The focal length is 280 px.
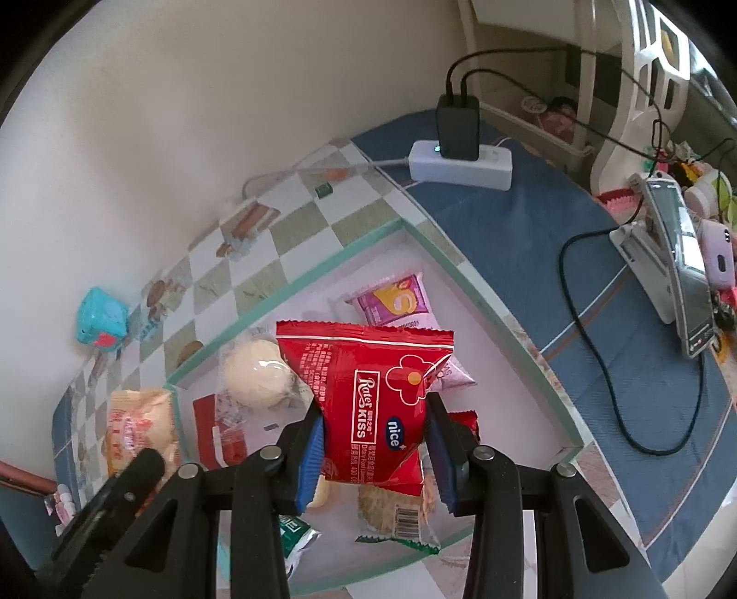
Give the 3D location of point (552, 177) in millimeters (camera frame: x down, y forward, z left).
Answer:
(-174, 252, -212)

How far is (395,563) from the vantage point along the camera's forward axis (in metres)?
0.139

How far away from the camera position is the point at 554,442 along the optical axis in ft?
0.519

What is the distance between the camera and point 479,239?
24.2 centimetres

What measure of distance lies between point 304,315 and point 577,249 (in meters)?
0.268

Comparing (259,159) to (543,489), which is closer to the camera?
(543,489)

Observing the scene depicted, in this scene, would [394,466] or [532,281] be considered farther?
[532,281]

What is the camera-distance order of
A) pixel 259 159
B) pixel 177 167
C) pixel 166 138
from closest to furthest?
pixel 166 138
pixel 177 167
pixel 259 159

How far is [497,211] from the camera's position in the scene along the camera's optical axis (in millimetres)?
250

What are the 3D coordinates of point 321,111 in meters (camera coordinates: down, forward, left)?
(-0.307, 0.318, 0.075)

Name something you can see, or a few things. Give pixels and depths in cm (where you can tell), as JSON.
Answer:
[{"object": "stand", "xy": [649, 270]}, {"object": "red wafer packet", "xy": [368, 383], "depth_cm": 10.2}, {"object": "round pale bun", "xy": [258, 378], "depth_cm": 19.5}, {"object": "white power strip", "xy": [460, 164], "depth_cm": 25.3}, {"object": "pink packet", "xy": [396, 304], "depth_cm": 19.2}]

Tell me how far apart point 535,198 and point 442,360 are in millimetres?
250

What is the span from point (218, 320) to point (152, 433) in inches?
7.46

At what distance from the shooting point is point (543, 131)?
27.7 cm

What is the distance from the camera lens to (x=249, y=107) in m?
0.265

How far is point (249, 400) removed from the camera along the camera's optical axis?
0.190 meters

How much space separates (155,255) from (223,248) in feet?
0.502

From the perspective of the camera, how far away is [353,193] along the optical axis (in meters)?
0.307
